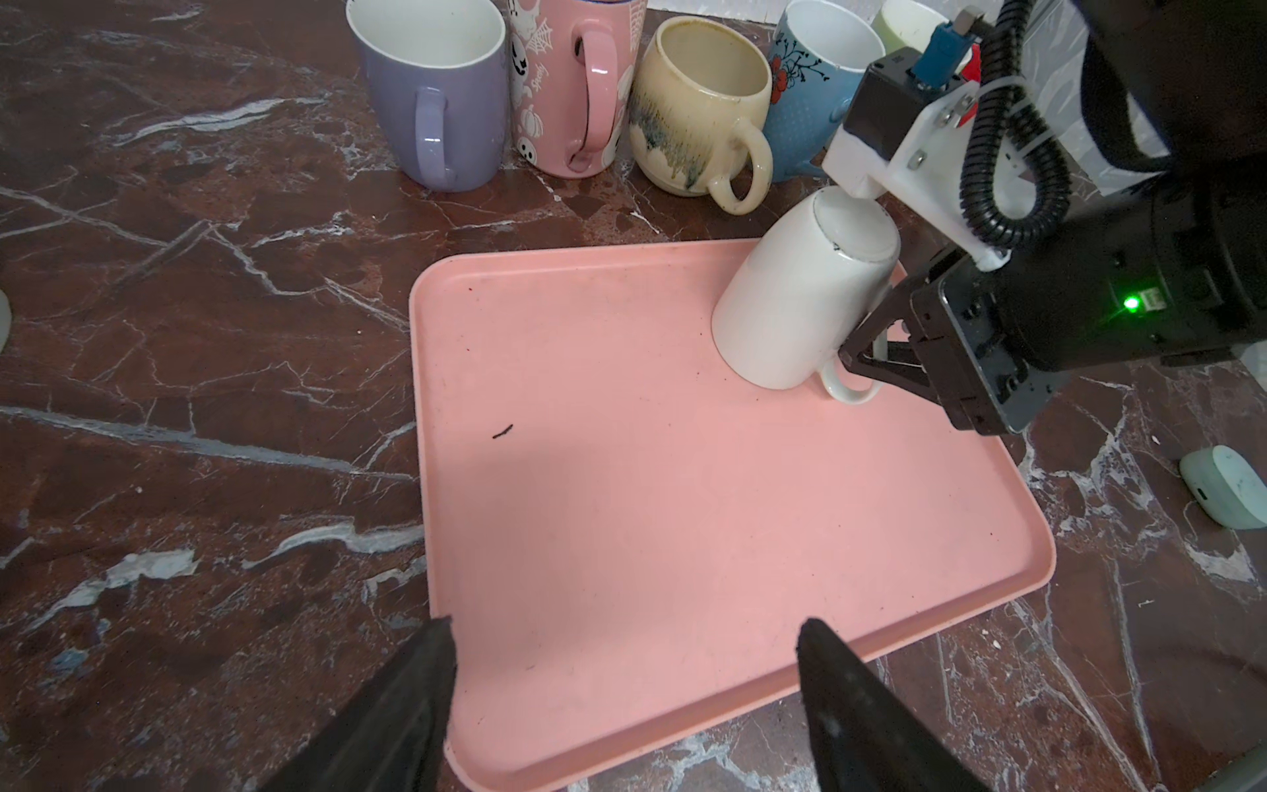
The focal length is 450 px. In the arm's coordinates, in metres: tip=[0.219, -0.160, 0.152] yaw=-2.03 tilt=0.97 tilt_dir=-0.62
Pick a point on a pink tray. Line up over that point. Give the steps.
Pink tray: at (685, 514)
Going straight down, the gripper lands at: (560, 649)
Error right in the picture ≈ 0.067 m
Error up in the picture ≈ 0.065 m
Picture right, in the arm's axes = (cos(yaw), sin(yaw)) = (cos(-2.03), sin(-2.03)) = (-0.443, -0.896)
Picture up, in the arm's axes = (-sin(yaw), cos(yaw)) = (0.896, -0.443)
Move = error right × picture right + error up × picture up = 0.067 × (-0.443, -0.896) + 0.065 × (0.896, -0.443) = (0.029, -0.089) m
Goal = tip + move = (0.219, -0.160) + (0.029, -0.089) = (0.248, -0.249) m
Length of the move = √(0.029² + (-0.089)²) = 0.094 m
Lined up before the move (within 0.02 m)? 0.094 ≥ 0.02, so no
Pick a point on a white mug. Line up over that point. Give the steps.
White mug: at (802, 301)
Going straight down, the gripper lands at: (560, 649)
Error right in the picture ≈ 0.115 m
Error up in the picture ≈ 0.158 m
Picture right, in the arm's axes = (cos(yaw), sin(yaw)) = (cos(-2.03), sin(-2.03)) = (-0.443, -0.896)
Picture up, in the arm's axes = (-sin(yaw), cos(yaw)) = (0.896, -0.443)
Move = error right × picture right + error up × picture up = 0.115 × (-0.443, -0.896) + 0.158 × (0.896, -0.443) = (0.091, -0.173) m
Goal = tip + move = (0.219, -0.160) + (0.091, -0.173) = (0.310, -0.333) m
Length of the move = √(0.091² + (-0.173)²) = 0.195 m
Lined up before the move (within 0.02 m)? 0.195 ≥ 0.02, so no
